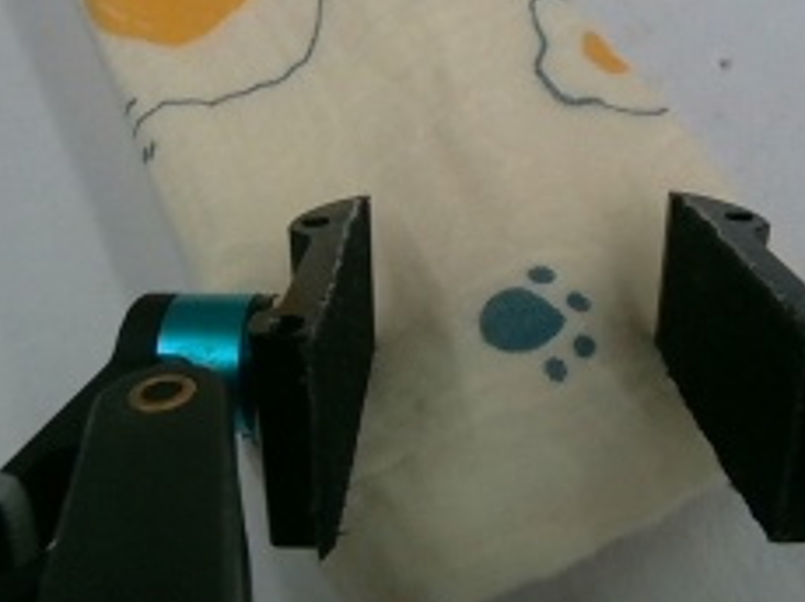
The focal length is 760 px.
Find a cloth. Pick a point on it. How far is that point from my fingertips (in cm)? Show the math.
Where the fingertips would meet: pixel (500, 274), depth ≈ 11.2 cm
Cloth: pixel (351, 50), depth ≈ 13.6 cm
Forward = object depth − fingertip depth = 13.6 − 11.2 = 2.4 cm
Right of the fingertips ≈ -2.5 cm
Down from the fingertips ≈ -3.9 cm
Distance = √(forward² + right² + down²) = √(2.4² + (-2.5)² + (-3.9)²) = 5.2 cm
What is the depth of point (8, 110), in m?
0.146
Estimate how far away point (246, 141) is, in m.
0.127
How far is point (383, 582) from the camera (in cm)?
9.1
